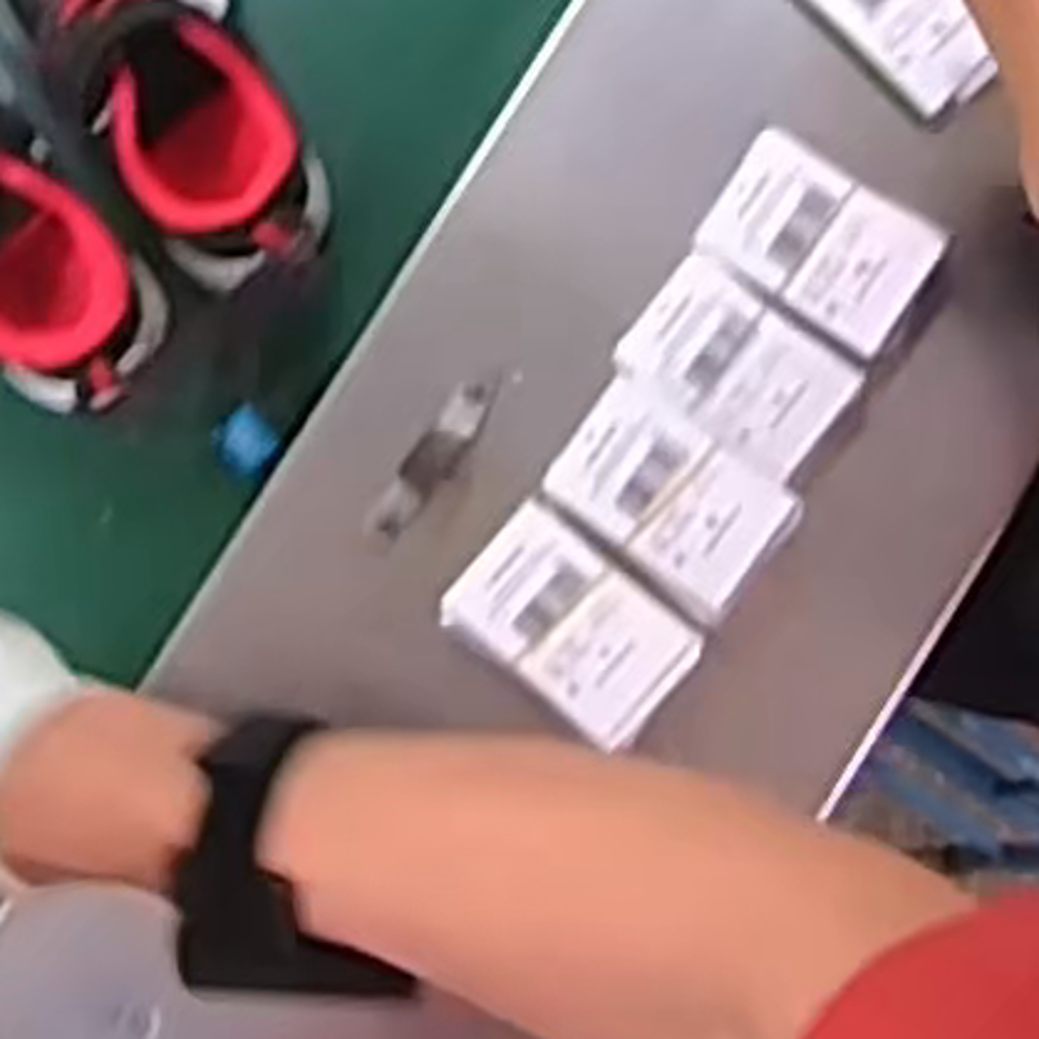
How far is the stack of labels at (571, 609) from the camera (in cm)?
69.3
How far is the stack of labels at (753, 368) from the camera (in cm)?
69.7
